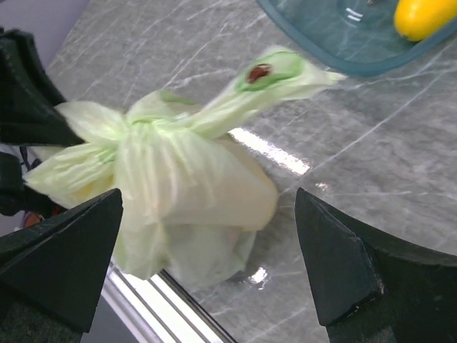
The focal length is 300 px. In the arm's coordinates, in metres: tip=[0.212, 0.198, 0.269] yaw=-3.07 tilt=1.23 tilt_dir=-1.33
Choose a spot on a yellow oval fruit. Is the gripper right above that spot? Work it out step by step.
Yellow oval fruit: at (427, 7)
Where the gripper would land: (304, 234)
Error right in the image ≈ 0.166 m
Error up in the image ≈ 0.239 m
Image right, in the arm's axes = (cos(yaw), sin(yaw)) = (cos(-3.07), sin(-3.07)) = (-0.997, -0.072)
Image up, in the arm's axes = (-sin(yaw), cos(yaw)) = (0.072, -0.997)
Move = error right × image right + error up × image up = 0.166 × (-0.997, -0.072) + 0.239 × (0.072, -0.997) = (-0.148, -0.250) m
Target = tip + move = (0.212, 0.198) + (-0.148, -0.250) = (0.064, -0.052) m
Length of the move = √((-0.148)² + (-0.250)²) = 0.291 m
Lined up (within 0.02 m)? 0.291 ≥ 0.02, so no
